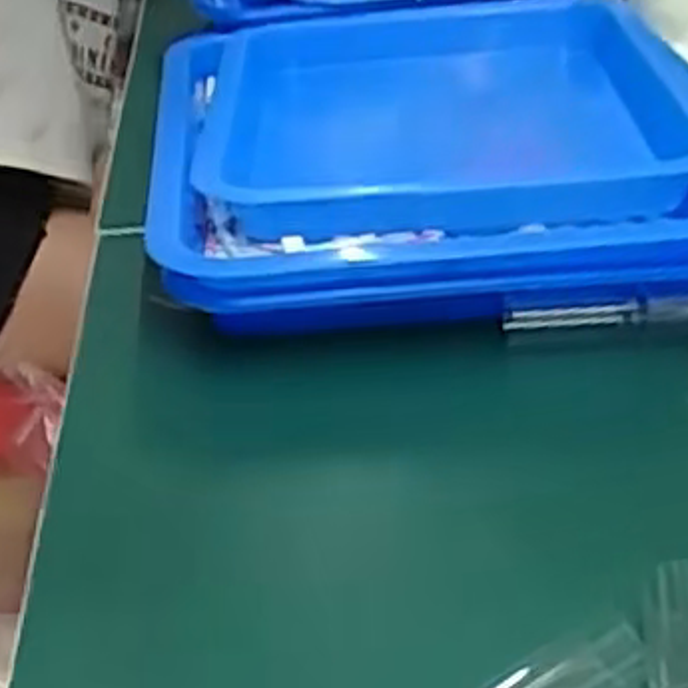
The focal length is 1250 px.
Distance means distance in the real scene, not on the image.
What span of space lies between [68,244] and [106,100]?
147 mm

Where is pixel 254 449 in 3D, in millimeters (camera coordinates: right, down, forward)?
(-32, 38, 447)

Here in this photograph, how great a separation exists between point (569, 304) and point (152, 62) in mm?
448

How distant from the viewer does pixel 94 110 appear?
109.0 cm

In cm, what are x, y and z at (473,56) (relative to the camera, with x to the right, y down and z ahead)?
(7.6, -16.9, 76.0)

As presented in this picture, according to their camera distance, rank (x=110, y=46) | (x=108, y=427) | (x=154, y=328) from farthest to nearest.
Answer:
1. (x=110, y=46)
2. (x=154, y=328)
3. (x=108, y=427)

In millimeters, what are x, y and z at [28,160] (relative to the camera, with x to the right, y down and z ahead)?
(-263, -153, 1047)

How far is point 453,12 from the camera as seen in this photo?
78.2cm

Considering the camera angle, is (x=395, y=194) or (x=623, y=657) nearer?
(x=623, y=657)

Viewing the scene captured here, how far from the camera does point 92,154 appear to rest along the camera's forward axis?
1.076 meters

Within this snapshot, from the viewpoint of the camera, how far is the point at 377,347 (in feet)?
1.637

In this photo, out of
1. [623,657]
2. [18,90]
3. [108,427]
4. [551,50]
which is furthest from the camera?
[18,90]

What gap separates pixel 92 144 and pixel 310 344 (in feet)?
2.033

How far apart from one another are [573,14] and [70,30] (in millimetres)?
510

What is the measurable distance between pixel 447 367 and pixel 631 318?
77mm

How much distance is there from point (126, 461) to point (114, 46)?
31.75 inches

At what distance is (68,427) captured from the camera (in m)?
0.455

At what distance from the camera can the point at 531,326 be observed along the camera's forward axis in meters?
0.503

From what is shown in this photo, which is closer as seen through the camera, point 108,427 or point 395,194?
point 108,427

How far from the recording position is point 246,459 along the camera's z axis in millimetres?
443

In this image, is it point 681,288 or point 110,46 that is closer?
point 681,288

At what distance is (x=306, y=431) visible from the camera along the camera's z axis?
45.5 cm

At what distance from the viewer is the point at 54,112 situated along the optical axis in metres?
1.050
